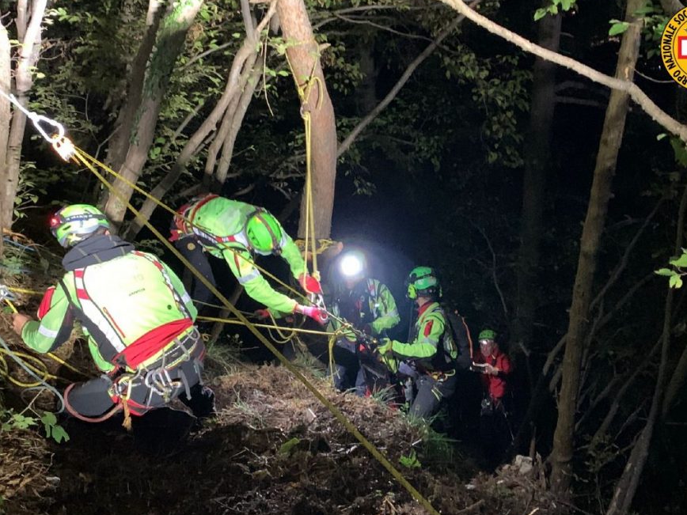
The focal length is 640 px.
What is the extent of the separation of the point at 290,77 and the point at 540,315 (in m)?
6.87

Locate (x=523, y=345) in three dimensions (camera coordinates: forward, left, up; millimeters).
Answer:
(10654, -3012, -1469)

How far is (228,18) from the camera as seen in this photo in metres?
7.70

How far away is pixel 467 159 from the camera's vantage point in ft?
42.6

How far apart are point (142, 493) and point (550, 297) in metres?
9.98

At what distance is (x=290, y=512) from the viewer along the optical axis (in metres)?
3.97

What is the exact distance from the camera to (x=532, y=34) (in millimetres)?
11102

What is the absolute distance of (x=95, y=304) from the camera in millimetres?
4172

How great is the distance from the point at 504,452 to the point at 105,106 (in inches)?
284

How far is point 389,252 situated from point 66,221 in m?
11.1

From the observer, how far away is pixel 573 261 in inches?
466

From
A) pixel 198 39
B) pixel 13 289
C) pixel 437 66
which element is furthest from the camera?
pixel 437 66

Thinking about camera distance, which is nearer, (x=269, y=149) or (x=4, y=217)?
(x=4, y=217)

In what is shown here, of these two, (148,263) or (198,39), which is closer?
(148,263)

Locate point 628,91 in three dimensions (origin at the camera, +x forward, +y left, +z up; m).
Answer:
(2.99, -1.34, 0.78)

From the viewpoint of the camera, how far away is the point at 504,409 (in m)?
9.04

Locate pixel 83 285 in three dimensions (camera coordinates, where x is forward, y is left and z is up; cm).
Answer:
(416, 168, -18)

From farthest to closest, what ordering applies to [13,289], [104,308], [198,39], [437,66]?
[437,66], [198,39], [13,289], [104,308]

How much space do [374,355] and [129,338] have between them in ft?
13.2

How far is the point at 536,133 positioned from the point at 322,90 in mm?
5633

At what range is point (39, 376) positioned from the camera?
15.8ft

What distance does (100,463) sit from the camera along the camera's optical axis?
13.9 ft

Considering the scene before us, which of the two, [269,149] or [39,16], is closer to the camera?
[39,16]
